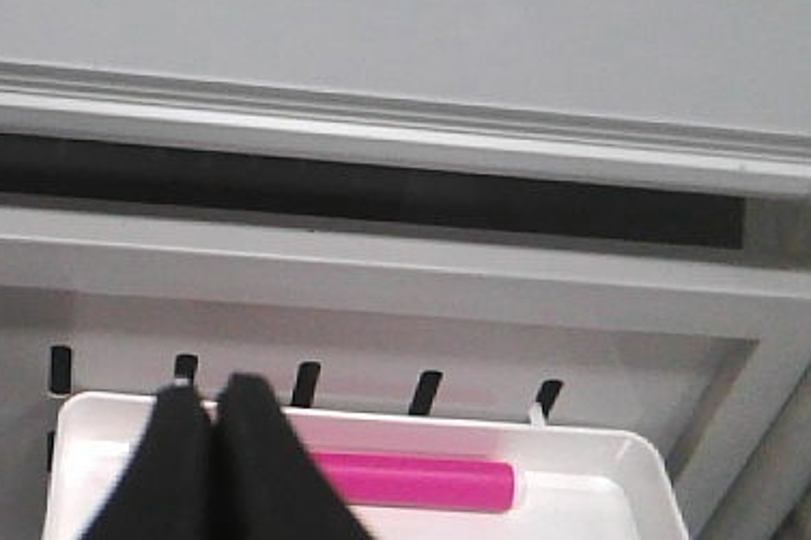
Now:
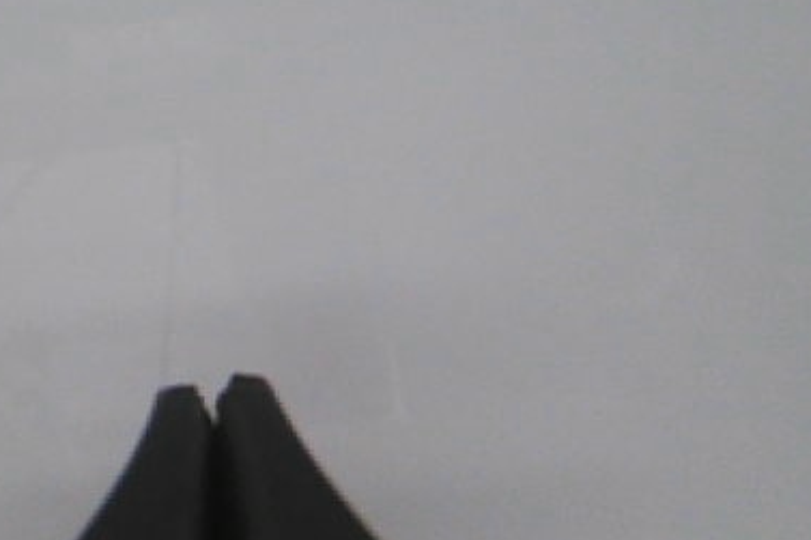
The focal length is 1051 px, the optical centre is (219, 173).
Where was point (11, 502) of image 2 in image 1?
out of view
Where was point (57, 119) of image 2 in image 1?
out of view
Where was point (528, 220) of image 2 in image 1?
out of view
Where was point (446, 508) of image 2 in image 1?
out of view
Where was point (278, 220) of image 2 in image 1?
out of view
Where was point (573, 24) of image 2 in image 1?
out of view
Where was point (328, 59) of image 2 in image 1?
out of view
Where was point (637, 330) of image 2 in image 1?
out of view
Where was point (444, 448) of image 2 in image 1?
out of view
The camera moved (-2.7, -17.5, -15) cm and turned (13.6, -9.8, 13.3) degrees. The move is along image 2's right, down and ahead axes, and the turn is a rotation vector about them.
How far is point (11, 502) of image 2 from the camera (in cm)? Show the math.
Same point in image 1: out of view, so can't triangulate
Estimated depth: about 36.5 cm
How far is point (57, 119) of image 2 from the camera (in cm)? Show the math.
Same point in image 1: out of view, so can't triangulate
Estimated depth: about 30.8 cm
